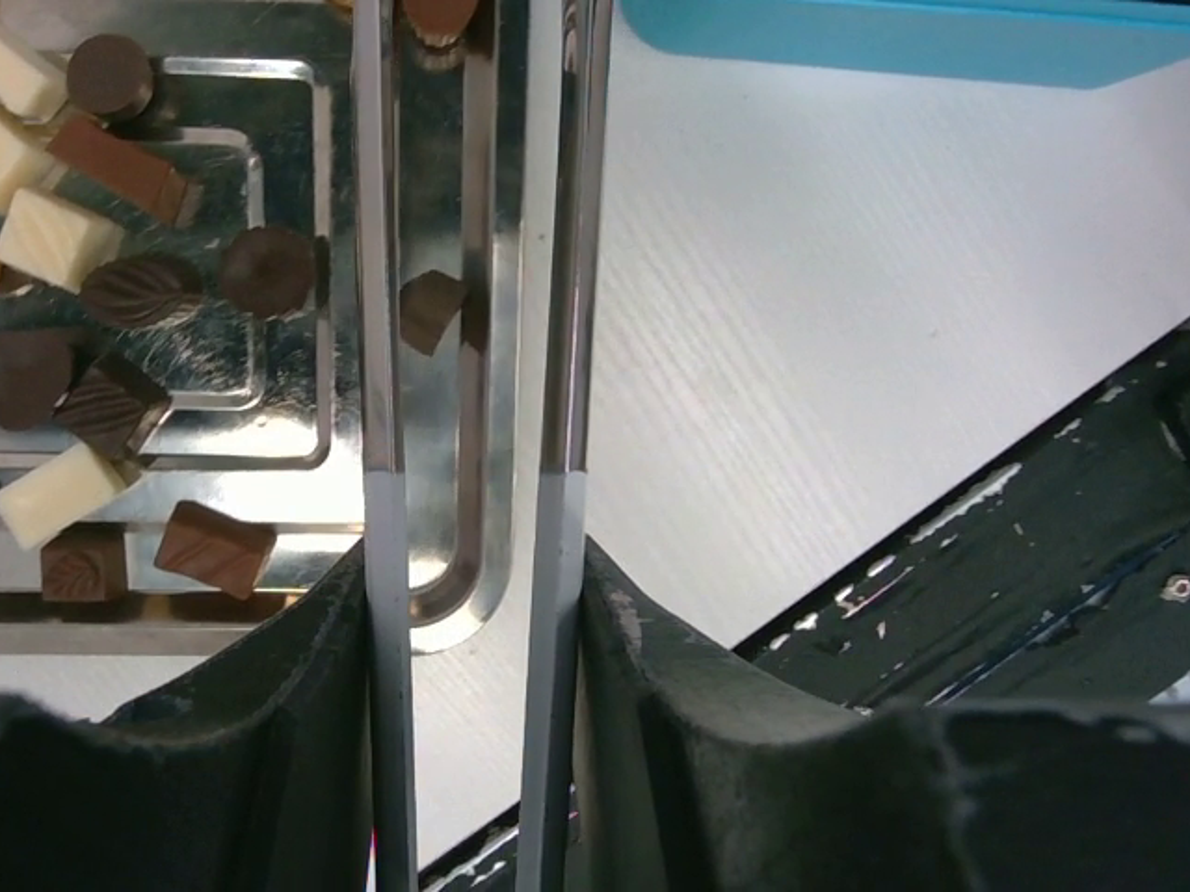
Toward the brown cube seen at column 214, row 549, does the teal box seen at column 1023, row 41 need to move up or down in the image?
down
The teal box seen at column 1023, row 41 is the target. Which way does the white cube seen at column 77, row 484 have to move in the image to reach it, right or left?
right
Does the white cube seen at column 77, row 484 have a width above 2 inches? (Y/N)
N
